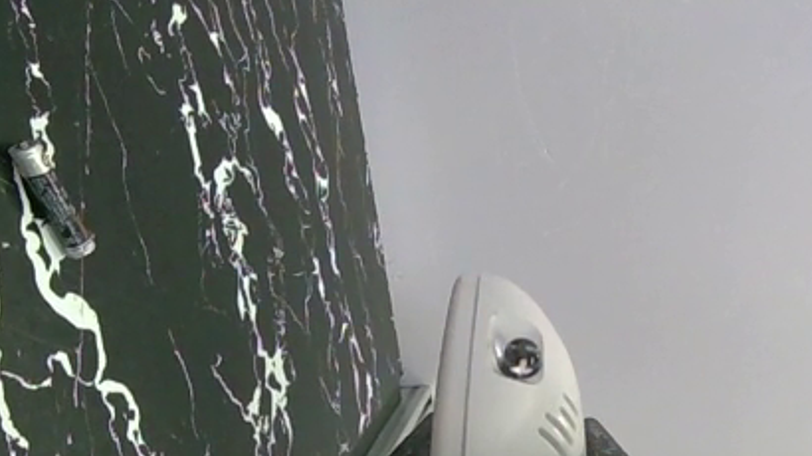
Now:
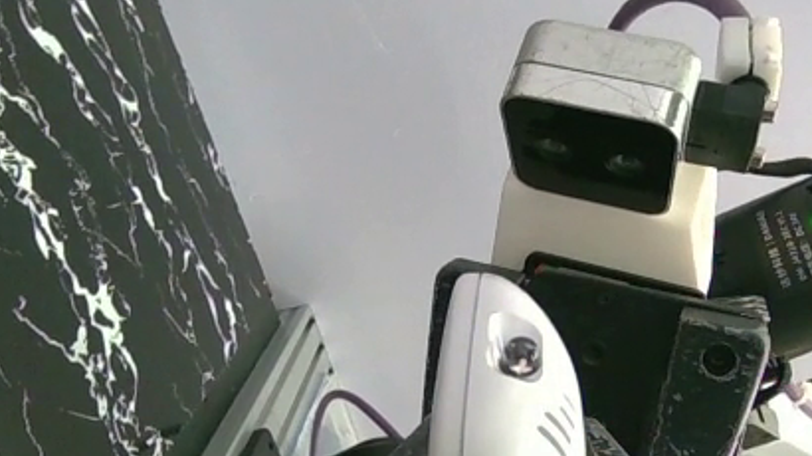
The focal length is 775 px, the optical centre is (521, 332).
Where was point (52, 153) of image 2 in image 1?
[261, 221]
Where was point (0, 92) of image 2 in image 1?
[234, 162]
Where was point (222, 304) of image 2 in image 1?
[364, 377]
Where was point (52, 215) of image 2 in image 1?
[252, 279]
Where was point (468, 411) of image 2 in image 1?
moved
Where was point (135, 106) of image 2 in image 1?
[326, 183]
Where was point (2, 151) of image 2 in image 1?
[227, 217]
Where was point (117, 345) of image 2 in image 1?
[281, 409]
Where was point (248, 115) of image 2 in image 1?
[410, 200]
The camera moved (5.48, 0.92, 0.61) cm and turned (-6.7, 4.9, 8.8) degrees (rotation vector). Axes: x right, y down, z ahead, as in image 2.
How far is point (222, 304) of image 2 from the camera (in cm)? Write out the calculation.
In image 1: (364, 377)
Lens distortion: small
Corrected for the turn = (364, 377) rotated by (6.7, -4.9, -8.8) degrees = (296, 316)
Parallax in x = 296 - 222 = 74 px
Pixels from centre = 296 - 521 = -225 px
Depth = (focal length × move right - pixels from centre × move ahead) / parallax = (775 × 5.48 - (-225) × 0.61) / 74 = (4247 - (-137.25)) / 74 = 4384.25 / 74 = 59.2 cm
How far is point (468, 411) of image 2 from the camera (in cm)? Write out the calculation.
In image 1: it moved, so can't triangulate
Estimated depth ≈ 9.3 cm
